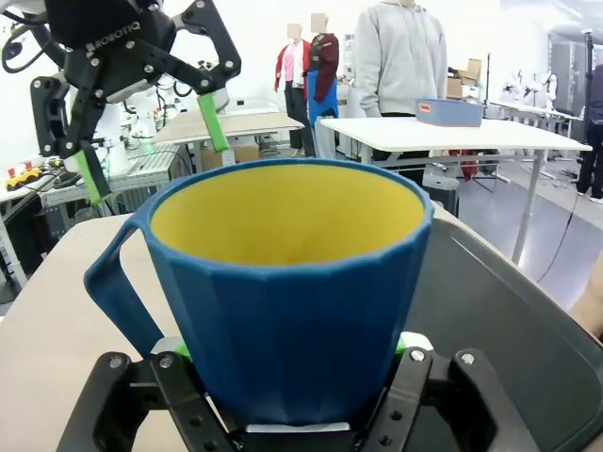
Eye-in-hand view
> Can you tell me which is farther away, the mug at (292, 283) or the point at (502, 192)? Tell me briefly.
Probably the point at (502, 192).
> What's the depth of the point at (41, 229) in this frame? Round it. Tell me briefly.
The camera is 1.6 m from the point at (41, 229).
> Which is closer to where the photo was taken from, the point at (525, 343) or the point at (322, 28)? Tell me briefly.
The point at (525, 343) is nearer the lens.
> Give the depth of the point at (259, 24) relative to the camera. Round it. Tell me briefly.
Maybe 3.3 m.
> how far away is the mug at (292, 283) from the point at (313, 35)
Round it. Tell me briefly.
~3.8 m
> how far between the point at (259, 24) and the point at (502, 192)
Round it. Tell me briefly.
About 3.2 m.
